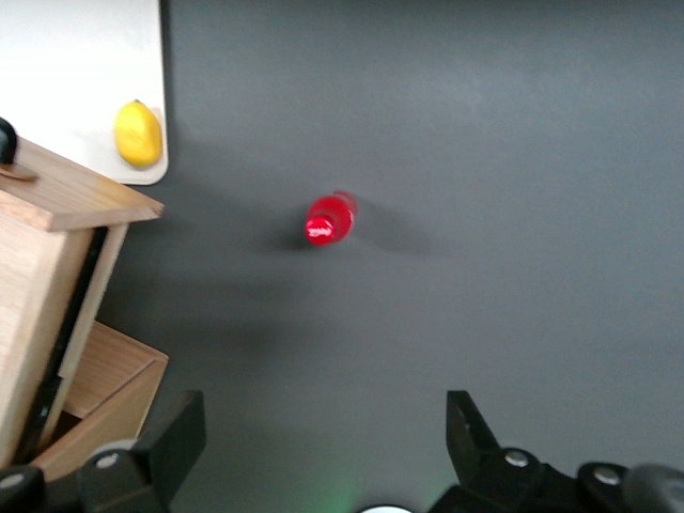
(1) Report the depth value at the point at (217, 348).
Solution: 628mm
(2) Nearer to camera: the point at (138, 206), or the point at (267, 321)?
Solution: The point at (138, 206)
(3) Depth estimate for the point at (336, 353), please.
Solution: 618mm
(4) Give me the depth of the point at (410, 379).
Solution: 620mm
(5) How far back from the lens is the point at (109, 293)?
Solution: 620mm
